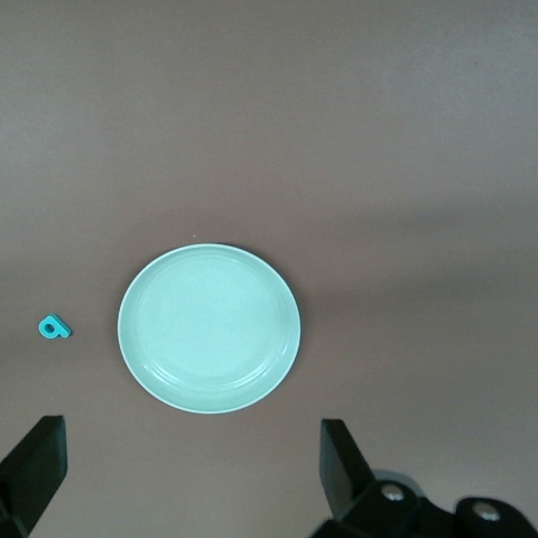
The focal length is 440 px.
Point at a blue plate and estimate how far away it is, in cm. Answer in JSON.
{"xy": [209, 318], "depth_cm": 49.0}
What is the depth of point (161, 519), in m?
0.564
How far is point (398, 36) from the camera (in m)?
0.418
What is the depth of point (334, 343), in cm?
50.0
